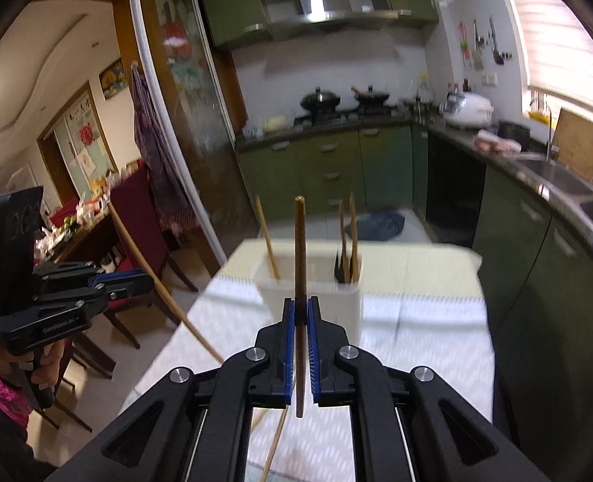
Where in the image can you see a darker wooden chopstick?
[299, 247]

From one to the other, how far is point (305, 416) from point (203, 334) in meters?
0.267

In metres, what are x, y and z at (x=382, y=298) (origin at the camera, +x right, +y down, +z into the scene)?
(0.161, 0.106, 0.424)

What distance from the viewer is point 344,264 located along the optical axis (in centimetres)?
30.8

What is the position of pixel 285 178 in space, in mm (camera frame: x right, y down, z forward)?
(-82, -474, 1793)

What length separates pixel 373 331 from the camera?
374 millimetres

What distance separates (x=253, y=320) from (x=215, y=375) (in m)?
0.405

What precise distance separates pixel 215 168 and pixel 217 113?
1.466 ft

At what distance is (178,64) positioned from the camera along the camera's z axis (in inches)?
37.62

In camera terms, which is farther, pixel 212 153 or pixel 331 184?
pixel 331 184

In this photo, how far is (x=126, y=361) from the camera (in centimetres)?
119.3

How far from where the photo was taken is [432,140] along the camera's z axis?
1192 mm

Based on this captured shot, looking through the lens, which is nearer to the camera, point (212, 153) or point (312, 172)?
point (212, 153)

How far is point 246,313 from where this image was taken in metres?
0.469

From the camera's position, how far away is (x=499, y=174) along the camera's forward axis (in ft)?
2.135

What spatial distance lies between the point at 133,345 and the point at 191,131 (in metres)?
1.447

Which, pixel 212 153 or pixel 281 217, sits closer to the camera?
pixel 212 153

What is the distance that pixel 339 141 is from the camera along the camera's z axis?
1589 mm
